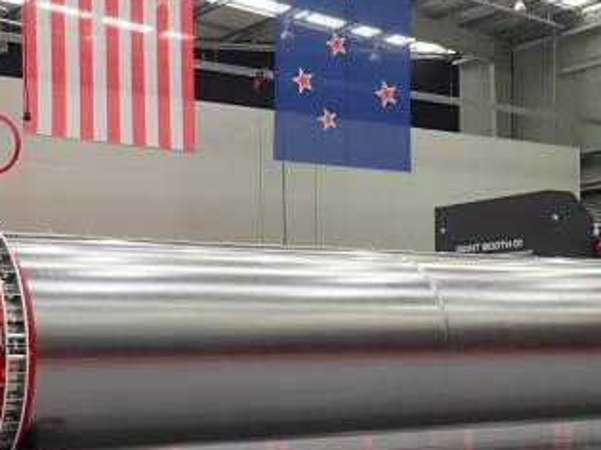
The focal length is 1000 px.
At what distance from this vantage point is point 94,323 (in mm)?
3054

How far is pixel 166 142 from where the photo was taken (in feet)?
20.4

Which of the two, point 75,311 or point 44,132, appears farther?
point 44,132

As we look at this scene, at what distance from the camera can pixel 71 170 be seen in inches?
346

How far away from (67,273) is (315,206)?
738cm

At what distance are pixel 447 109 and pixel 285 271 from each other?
13555 millimetres

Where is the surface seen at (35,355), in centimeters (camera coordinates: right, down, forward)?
(-78, 38, 294)

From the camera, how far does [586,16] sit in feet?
50.4

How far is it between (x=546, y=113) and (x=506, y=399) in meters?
10.5

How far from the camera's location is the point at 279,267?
11.6 ft

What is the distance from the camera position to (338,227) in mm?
10622

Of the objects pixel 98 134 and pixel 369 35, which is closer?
pixel 98 134

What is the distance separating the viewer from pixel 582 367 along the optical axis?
3.98 metres

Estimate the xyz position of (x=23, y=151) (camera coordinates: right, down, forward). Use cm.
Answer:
(-236, -63, 860)

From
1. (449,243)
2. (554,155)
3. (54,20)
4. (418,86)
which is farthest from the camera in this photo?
(418,86)

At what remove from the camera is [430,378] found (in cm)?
366

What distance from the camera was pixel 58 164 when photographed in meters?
8.72

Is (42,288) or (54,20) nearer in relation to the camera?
(42,288)

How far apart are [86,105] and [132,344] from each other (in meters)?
3.07

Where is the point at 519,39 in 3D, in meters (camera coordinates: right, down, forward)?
(3.59, -3.04, 16.40)

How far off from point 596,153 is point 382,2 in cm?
893

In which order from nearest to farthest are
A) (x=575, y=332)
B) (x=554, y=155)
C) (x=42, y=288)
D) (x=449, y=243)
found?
(x=42, y=288), (x=575, y=332), (x=449, y=243), (x=554, y=155)

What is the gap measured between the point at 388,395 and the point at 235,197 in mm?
6439
